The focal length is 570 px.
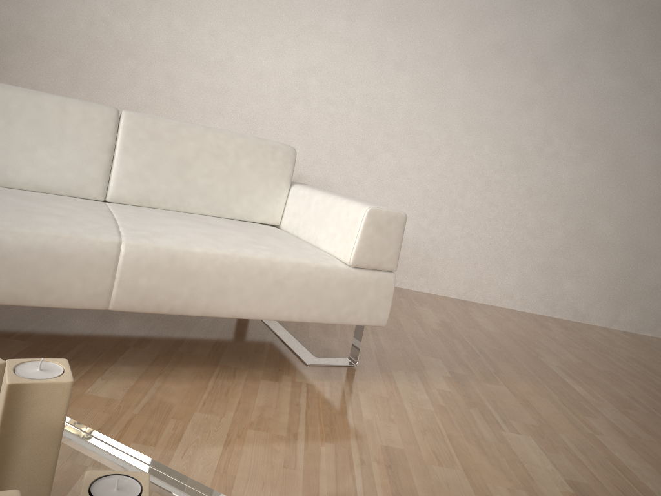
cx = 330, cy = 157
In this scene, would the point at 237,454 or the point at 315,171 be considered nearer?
the point at 237,454

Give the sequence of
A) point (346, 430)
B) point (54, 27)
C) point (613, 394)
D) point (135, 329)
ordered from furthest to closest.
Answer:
1. point (54, 27)
2. point (613, 394)
3. point (135, 329)
4. point (346, 430)

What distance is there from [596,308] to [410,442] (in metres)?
2.66

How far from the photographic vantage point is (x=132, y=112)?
2.15 meters

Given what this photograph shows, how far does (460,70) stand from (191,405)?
9.15ft

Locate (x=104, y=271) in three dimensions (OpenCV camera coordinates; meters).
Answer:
(-0.59, 0.30, 1.47)

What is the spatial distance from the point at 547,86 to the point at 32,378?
360 centimetres

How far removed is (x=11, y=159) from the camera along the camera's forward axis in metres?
1.90

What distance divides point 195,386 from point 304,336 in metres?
0.70

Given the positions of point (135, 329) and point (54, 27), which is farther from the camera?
point (54, 27)

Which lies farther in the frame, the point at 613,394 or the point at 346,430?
the point at 613,394

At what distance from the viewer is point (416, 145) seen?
3661 mm

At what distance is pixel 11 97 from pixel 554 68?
10.2ft

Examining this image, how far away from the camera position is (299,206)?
7.32ft

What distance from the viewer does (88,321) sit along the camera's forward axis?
1928 millimetres

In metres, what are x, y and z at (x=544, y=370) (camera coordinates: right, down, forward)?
(0.92, 0.91, 2.42)

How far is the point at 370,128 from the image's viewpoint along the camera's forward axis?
12.0 feet

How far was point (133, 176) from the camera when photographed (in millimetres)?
2075

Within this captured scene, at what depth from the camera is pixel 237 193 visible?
88.7 inches

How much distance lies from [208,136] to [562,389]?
5.61 feet

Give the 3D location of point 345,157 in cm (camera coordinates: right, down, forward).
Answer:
(9, 0, 365)

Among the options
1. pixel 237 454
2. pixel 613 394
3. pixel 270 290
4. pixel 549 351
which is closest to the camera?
pixel 237 454

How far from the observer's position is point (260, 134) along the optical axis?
11.9 ft
